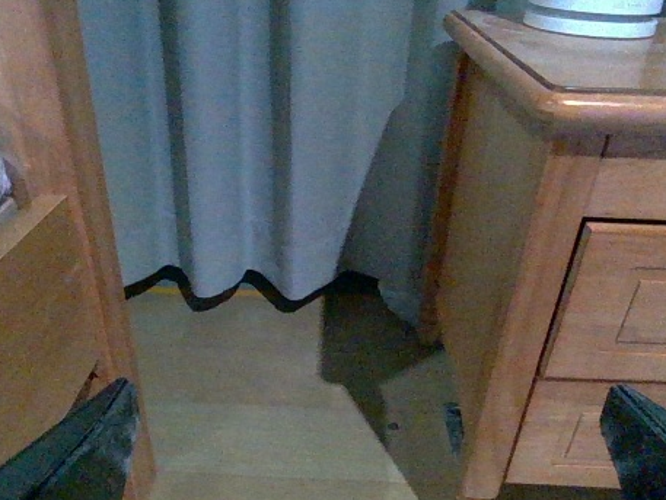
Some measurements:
- Determine whether the point at (x=268, y=292) or the point at (x=314, y=222) is closer to the camera.
- The point at (x=314, y=222).
- What's the distance to the point at (x=72, y=308) from the camera position? Give it in inches.
- 18.1 inches.
- Depth estimate for the point at (x=89, y=385), please. Give it in inches.
- 20.8 inches.
- Which is nearer to the camera, would you say: the point at (x=54, y=201) or the point at (x=365, y=54)?
- The point at (x=54, y=201).
- The point at (x=356, y=61) is how far from the camera? Give it in inches.
- 31.5 inches.
- The point at (x=72, y=308) and the point at (x=54, y=201): distance? Give it in inches.
- 3.4 inches.
